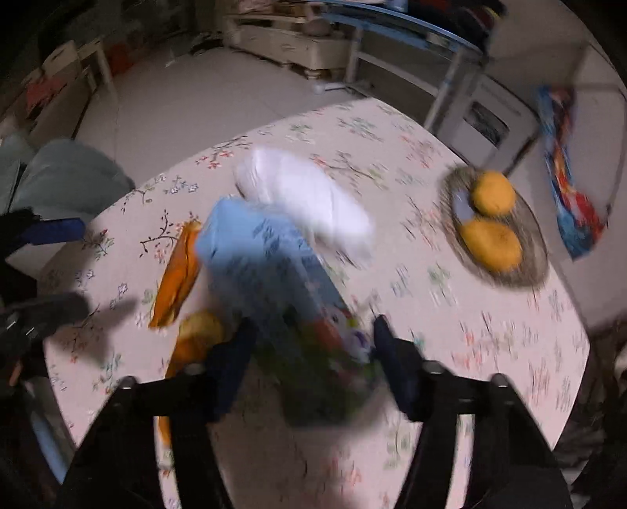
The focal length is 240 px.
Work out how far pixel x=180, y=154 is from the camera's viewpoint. 82.5 centimetres
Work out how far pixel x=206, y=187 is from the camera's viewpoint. 18.6 centimetres
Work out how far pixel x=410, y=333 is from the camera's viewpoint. 15.1 centimetres
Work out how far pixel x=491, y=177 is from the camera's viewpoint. 19.4 centimetres
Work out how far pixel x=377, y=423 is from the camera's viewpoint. 12.3 centimetres
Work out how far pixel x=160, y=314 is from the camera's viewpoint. 12.8 centimetres
